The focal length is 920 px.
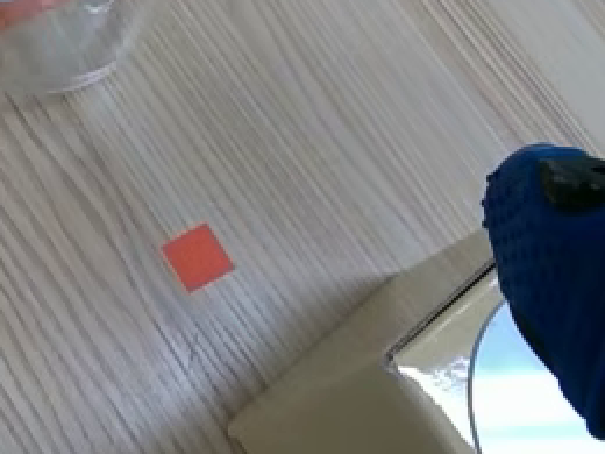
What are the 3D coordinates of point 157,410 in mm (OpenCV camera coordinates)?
(-46, 57, 286)

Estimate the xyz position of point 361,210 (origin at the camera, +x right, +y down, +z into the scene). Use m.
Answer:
(0.021, -0.006, 0.342)

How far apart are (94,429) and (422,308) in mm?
110

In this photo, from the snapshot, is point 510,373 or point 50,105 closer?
point 510,373

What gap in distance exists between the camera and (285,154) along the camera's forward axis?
33.7 centimetres

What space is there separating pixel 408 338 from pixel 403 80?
180 mm

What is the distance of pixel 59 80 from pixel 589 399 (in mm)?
234

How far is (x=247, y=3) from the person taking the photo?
1.164 ft

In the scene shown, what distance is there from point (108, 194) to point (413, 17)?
0.16m

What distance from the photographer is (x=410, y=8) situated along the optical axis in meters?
0.39

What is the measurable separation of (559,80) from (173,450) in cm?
23.5

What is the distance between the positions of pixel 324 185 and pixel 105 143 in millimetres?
82

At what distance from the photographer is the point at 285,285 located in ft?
1.05

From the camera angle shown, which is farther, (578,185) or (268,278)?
(268,278)

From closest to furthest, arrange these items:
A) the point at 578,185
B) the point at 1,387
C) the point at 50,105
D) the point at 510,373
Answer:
the point at 578,185 → the point at 510,373 → the point at 1,387 → the point at 50,105

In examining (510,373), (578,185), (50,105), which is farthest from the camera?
(50,105)

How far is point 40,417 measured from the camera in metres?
0.27

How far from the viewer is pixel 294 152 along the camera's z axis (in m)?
0.34

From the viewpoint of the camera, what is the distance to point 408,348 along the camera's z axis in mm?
211

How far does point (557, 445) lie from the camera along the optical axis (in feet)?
0.71

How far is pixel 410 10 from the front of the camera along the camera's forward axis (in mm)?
386

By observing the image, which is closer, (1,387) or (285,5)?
(1,387)

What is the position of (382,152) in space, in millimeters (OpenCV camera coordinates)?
(30, -29, 354)
